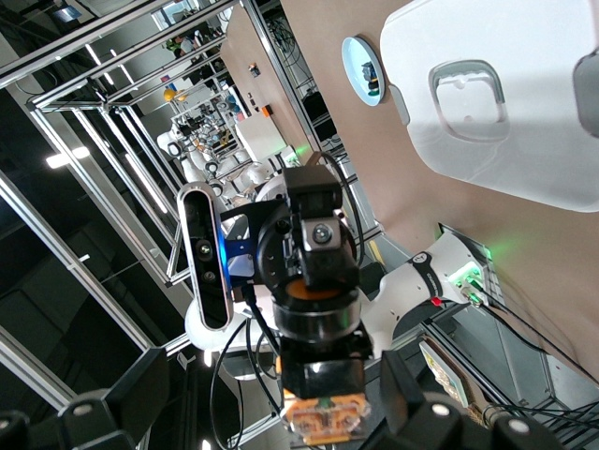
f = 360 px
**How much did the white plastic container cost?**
I can't tell the container's price from the photo.

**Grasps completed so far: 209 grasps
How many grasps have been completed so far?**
209 grasps have been completed so far.

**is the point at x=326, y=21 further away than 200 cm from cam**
No.

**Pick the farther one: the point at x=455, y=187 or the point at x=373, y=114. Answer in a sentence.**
Of the pair the point at x=455, y=187 and the point at x=373, y=114, the one farther out is the point at x=373, y=114.

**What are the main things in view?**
robot arms, metal frame, table, white plastic container, blue dish, cables

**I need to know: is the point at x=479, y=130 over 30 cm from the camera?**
Yes.

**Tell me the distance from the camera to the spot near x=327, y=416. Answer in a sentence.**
The distance between the lens and the spot near x=327, y=416 is 20 cm.

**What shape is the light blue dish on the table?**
round

